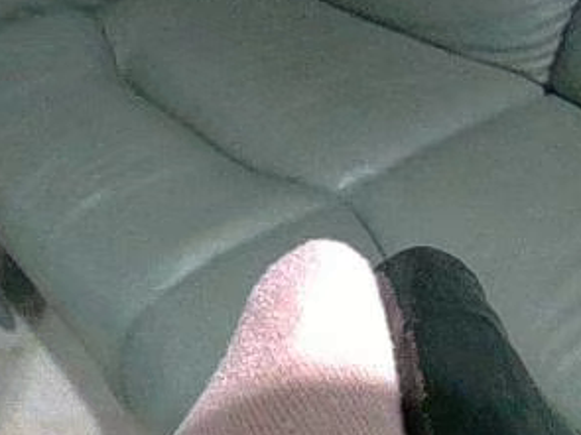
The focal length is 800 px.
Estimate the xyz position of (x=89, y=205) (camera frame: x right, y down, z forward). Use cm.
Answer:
(-19.2, -1.0, 76.5)

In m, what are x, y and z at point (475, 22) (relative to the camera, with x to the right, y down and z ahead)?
(0.206, -0.216, 0.884)

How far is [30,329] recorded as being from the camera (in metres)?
1.261

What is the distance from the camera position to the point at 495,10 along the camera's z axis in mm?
871

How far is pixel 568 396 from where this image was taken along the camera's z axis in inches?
21.63

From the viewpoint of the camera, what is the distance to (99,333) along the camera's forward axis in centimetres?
69.7

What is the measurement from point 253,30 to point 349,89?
0.173 metres

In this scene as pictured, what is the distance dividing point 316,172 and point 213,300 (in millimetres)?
181

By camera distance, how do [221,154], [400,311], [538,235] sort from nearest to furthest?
1. [400,311]
2. [538,235]
3. [221,154]

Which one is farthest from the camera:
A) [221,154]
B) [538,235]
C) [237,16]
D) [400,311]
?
[237,16]

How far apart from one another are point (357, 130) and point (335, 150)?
0.037 m

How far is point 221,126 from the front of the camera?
2.734 feet

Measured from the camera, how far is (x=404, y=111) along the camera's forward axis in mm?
829

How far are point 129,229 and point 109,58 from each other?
12.69 inches

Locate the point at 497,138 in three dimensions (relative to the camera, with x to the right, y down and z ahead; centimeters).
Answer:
(20.6, -7.8, 79.2)

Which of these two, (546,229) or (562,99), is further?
(562,99)

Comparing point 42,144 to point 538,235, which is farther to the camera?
point 42,144

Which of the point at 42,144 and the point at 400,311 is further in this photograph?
the point at 42,144

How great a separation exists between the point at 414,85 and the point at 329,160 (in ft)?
0.517

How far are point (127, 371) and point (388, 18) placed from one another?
52.4 cm

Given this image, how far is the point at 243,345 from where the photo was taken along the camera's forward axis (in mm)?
81

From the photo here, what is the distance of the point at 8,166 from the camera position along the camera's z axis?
2.763 feet

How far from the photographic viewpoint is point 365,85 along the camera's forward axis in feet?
2.838
